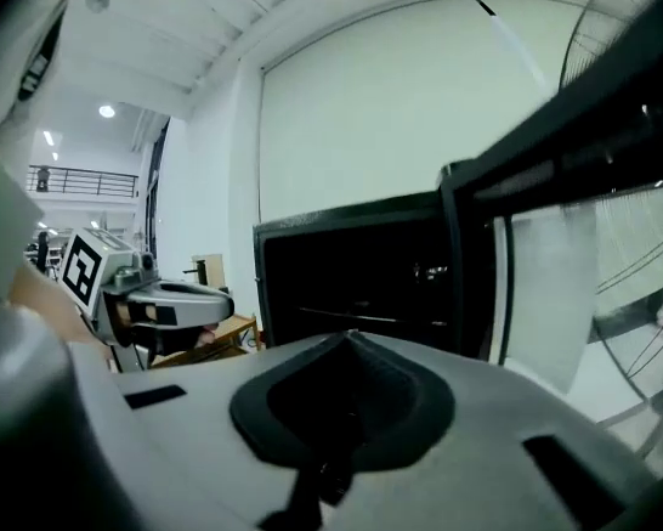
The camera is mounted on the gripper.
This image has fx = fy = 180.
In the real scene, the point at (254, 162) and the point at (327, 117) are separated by 630 millimeters, point to point.
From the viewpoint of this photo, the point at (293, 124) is 974 millimeters away.
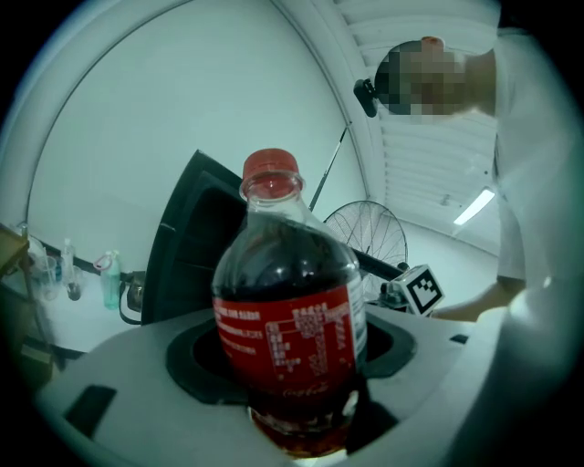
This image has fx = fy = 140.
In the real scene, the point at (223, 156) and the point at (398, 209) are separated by 3817 millimeters, point to point.
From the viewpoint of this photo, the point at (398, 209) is 2949 millimeters away.
